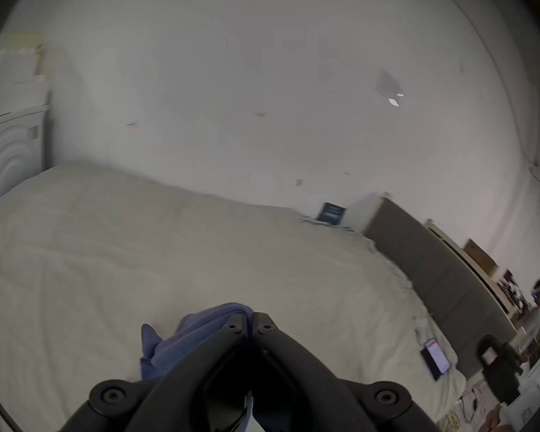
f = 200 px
Roughly how far is the point at (325, 102) from the point at (288, 98) in the actual scene, in centimetres? Digits only.
Answer: 19.6
I'm trying to tell which is farther from the camera, the point at (325, 102) or the point at (367, 347).
Answer: point at (325, 102)
please estimate depth for the point at (288, 98)
I need it in centimetres. Digits only.
Answer: 87.3
How far is the point at (76, 218) from me, looking through this camera, in centimetres? Digits only.
Answer: 49.8
Say the depth of the point at (198, 194). I need it in centimetres. Digits only.
Answer: 98.6
Compute the depth of the point at (395, 304) in camera coordinates. I need it in centimetres. Digits only.
Answer: 70.9
What depth would a depth sensor at the camera report for the point at (288, 196), in centimetres? Digits only.
Answer: 113.8
How far is the point at (367, 347) to the point at (395, 304), in centimetres? Digits only.
Answer: 33.0
